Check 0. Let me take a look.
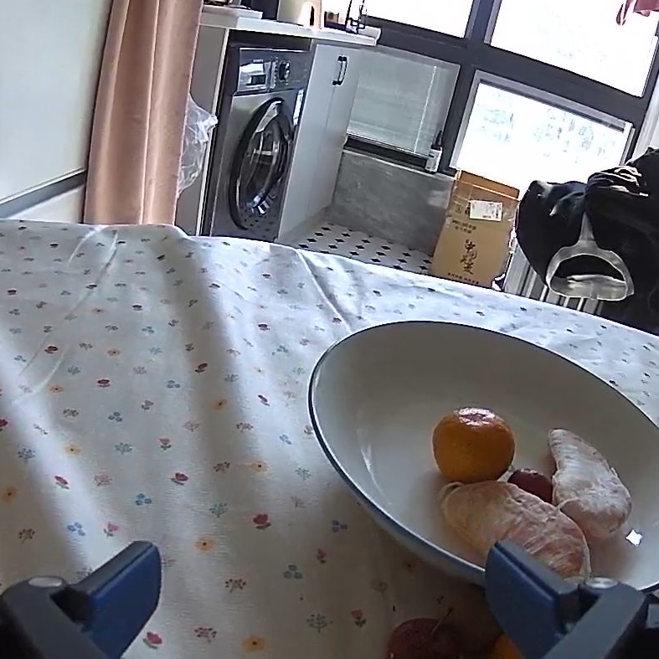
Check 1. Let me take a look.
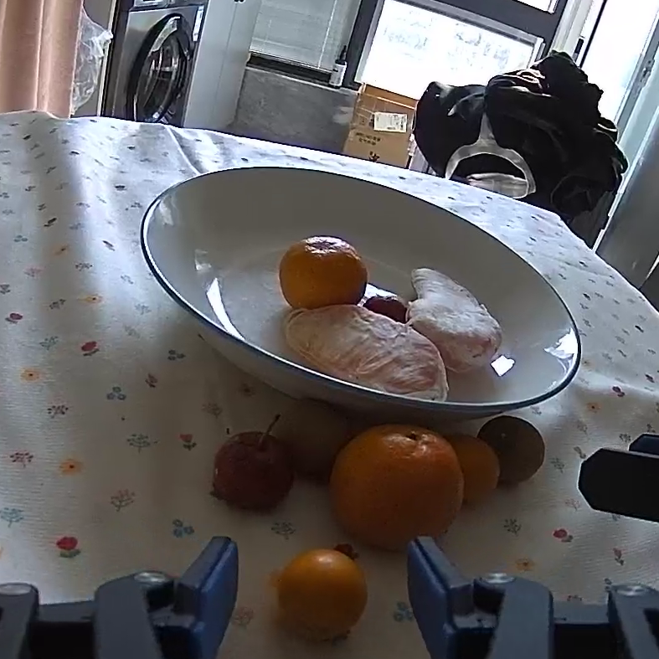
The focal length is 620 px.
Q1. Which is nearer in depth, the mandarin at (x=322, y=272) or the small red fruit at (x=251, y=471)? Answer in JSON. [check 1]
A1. {"answer": "small red fruit"}

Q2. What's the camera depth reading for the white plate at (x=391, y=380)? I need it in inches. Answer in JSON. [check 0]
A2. {"answer_in": 13.2}

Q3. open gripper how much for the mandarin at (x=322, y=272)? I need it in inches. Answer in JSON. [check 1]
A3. {"answer_in": 1.5}

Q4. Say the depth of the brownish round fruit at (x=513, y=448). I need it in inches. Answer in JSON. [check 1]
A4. {"answer_in": 9.2}

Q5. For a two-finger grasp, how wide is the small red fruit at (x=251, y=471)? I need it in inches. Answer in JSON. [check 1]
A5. {"answer_in": 1.1}

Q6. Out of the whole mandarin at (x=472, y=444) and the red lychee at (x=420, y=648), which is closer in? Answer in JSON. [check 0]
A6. {"answer": "red lychee"}

